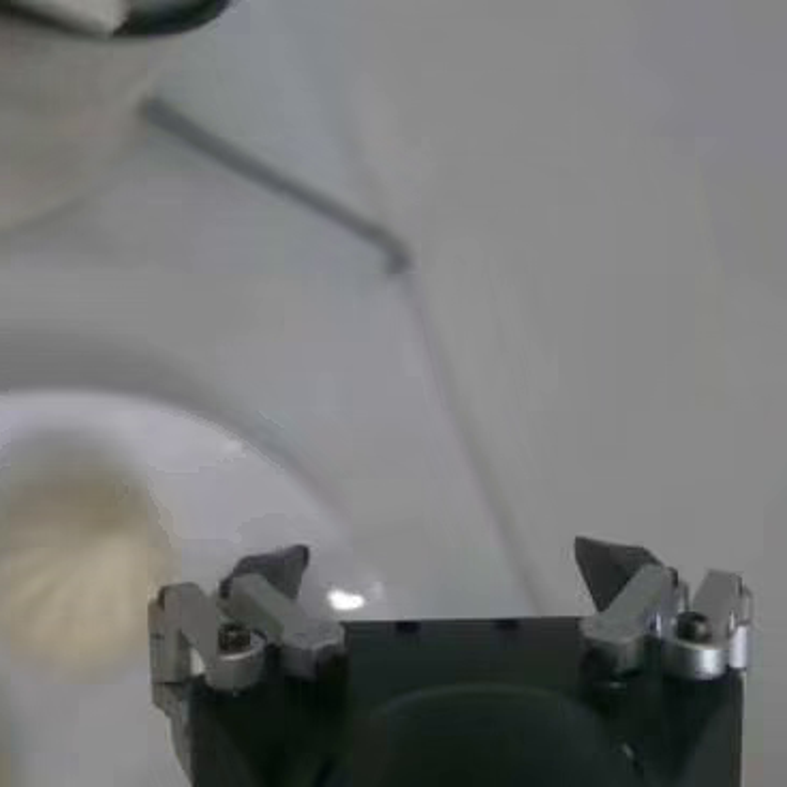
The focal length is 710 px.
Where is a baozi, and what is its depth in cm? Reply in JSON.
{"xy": [60, 546], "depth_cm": 29.0}
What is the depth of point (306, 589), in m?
0.378
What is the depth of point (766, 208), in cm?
41.2
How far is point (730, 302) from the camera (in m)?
0.429
